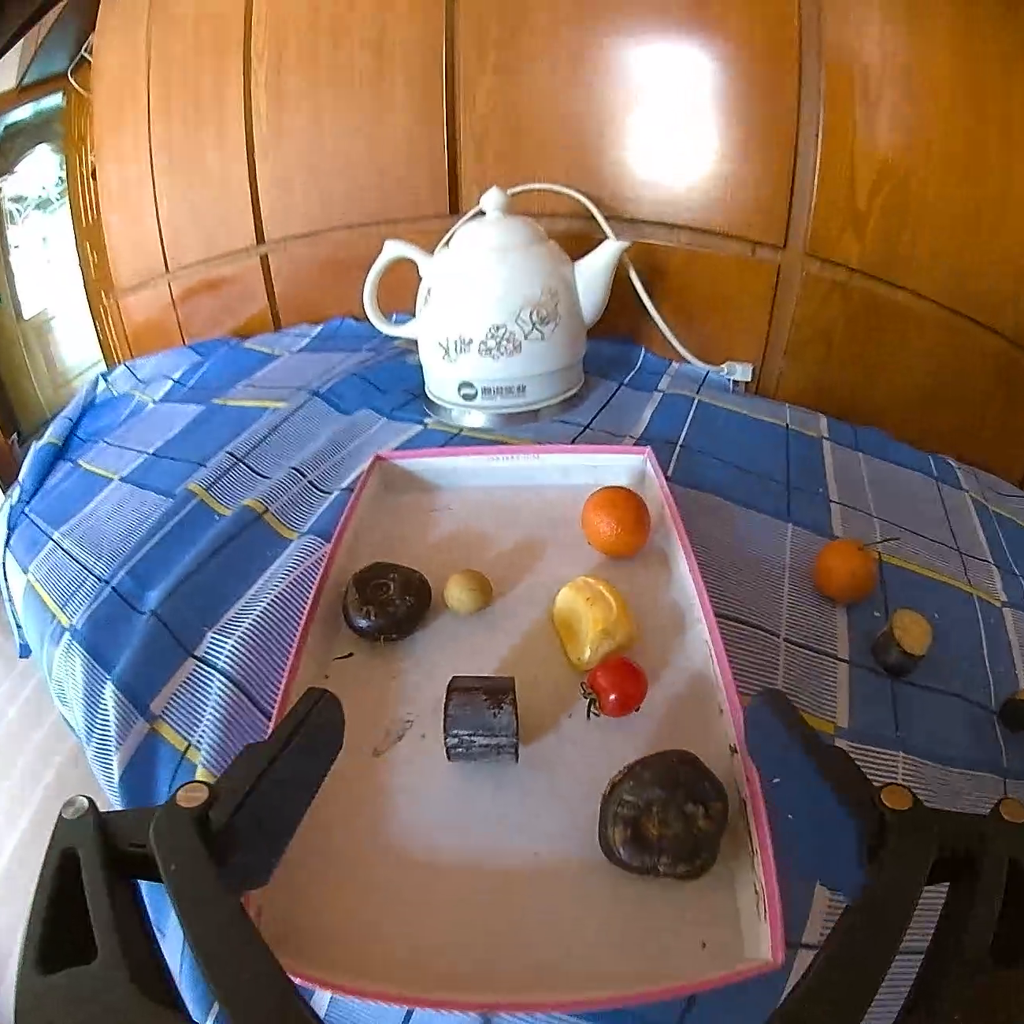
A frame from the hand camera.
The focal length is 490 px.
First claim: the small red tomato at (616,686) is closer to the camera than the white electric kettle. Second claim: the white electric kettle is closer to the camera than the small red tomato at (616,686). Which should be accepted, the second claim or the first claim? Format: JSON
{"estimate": "the first claim"}
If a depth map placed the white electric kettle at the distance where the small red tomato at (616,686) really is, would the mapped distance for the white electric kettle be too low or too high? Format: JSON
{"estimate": "too low"}
